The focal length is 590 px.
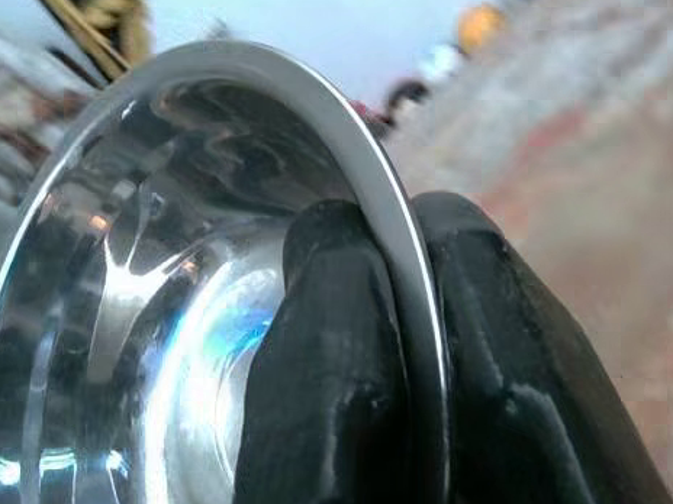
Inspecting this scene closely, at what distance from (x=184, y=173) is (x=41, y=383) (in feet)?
0.23

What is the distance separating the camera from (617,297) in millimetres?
235

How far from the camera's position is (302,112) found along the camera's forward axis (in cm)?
8.9

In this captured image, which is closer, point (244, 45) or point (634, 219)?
point (244, 45)

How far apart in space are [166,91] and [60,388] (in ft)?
0.28

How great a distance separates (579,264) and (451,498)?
0.23 m

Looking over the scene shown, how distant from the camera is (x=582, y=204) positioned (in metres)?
0.31

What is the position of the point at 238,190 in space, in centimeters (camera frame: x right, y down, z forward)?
(-2.4, -1.5, 14.0)

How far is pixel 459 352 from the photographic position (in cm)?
6.1

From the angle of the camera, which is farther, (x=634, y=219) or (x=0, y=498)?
(x=634, y=219)

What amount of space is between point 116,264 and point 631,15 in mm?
446

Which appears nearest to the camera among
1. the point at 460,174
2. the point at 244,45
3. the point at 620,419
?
the point at 620,419

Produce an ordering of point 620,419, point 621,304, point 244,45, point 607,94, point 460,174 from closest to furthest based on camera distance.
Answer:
point 620,419
point 244,45
point 621,304
point 607,94
point 460,174

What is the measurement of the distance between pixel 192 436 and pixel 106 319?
0.04 meters

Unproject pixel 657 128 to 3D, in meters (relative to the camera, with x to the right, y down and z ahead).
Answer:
(0.168, -0.065, 0.302)

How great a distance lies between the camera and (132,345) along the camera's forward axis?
0.16m

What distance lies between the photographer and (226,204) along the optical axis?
0.14 m

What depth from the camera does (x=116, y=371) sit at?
0.16 metres

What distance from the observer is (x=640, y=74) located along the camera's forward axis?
363mm

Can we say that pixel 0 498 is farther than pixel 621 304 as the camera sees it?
No

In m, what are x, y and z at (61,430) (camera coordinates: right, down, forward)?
(-0.072, 0.047, 0.152)

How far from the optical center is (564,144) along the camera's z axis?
0.38 m
